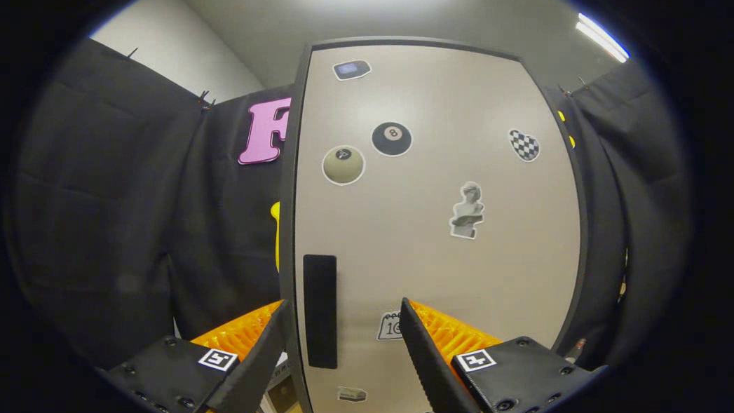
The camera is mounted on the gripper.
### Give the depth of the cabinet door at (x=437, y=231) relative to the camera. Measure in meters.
Roughly 0.207 m from the viewpoint.

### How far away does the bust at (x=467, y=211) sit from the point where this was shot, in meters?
0.210 m from the camera.

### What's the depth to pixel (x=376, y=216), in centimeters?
Roughly 21.1 cm from the viewpoint.

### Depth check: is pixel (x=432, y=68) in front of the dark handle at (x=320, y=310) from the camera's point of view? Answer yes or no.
no

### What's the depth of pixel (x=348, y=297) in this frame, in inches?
Maybe 7.7 in.

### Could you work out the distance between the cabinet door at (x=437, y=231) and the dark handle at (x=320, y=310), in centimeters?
Around 13.9 cm.

